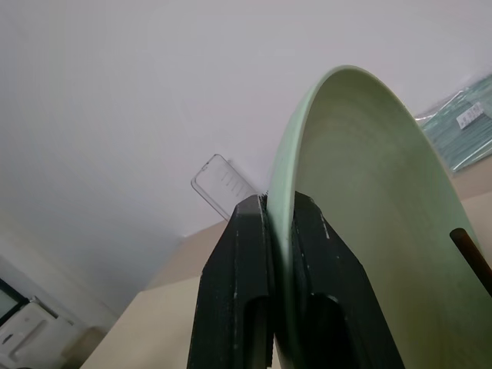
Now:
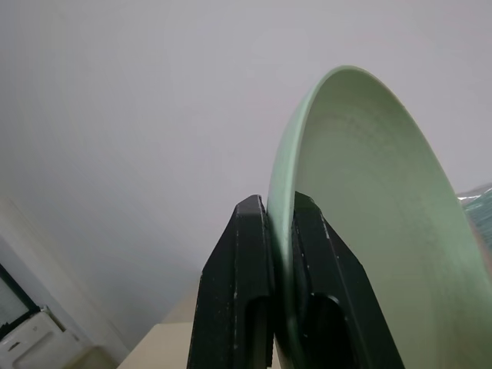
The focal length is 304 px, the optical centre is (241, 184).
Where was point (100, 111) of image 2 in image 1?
[46, 82]
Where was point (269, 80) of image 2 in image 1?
[215, 20]
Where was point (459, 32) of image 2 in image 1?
out of view
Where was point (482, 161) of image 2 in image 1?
[436, 77]
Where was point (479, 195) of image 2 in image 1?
[435, 113]
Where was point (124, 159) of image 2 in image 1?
[82, 131]
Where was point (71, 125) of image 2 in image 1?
[18, 102]
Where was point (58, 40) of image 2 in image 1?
out of view
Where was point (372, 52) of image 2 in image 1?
out of view
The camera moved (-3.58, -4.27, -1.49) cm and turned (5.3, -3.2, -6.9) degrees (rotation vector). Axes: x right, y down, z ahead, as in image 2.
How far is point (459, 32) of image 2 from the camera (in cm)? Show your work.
Same point in image 1: out of view, so can't triangulate
Depth ~ 38.6 cm
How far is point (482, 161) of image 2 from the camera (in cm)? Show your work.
Same point in image 1: (436, 77)
Lens distortion: small
Without the rotation = (436, 77) rotated by (-5.3, 3.2, 6.9) degrees = (466, 129)
Shift in y = 129 - 161 = -32 px
Pixels from centre = 129 - 184 = -55 px
Depth = (focal length * move down - pixels from centre * move ahead) / shift = (304 * (-4.27) - (-55) * (-1.49)) / (-32) = (-1298.08 - 81.95) / (-32) = -1380.03 / (-32) = 43.1 cm
